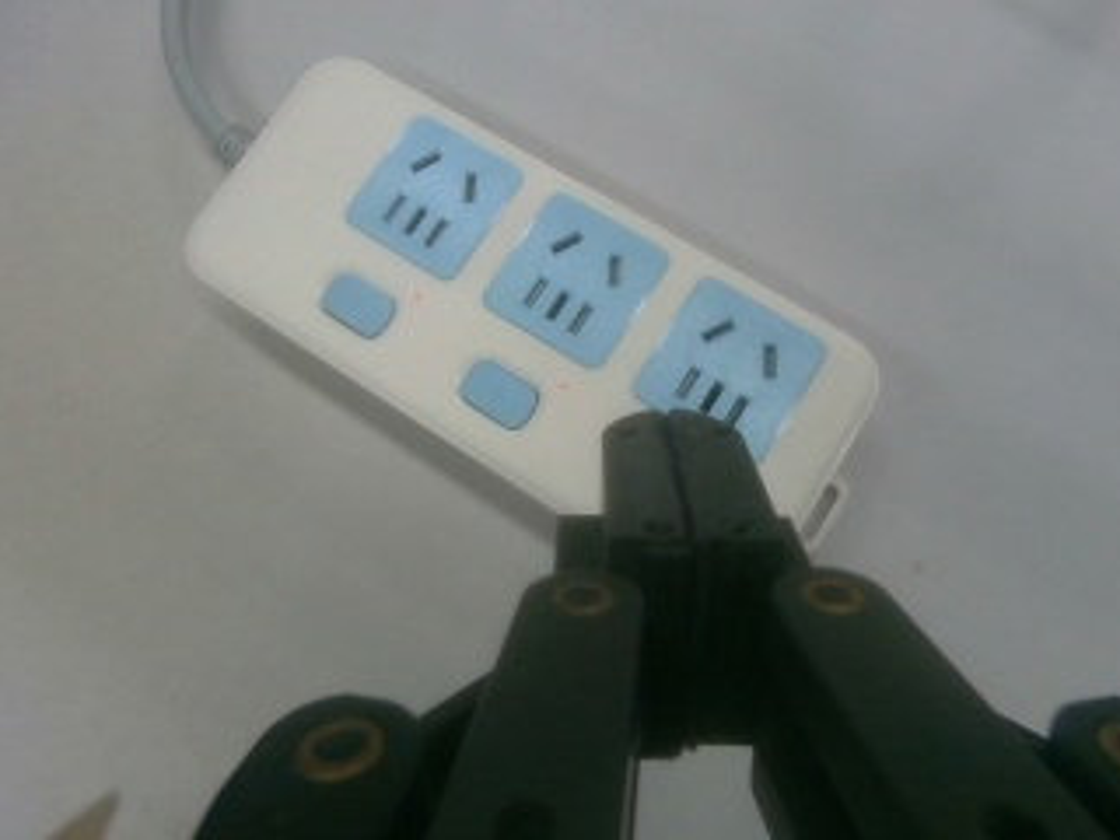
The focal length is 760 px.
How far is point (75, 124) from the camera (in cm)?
23.2
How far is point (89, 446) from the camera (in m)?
0.213
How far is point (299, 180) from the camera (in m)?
0.192
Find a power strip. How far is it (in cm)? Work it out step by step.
Position in the image: (512, 306)
Edge pixels: (242, 161), (842, 502)
Size in pixels = √((842 − 242)² + (502 − 161)²) = 690 px
Real size ≈ 17.6 cm
Depth = focal length × real size ÷ size in pixels = 760 × 17.6 ÷ 690 = 19.4 cm
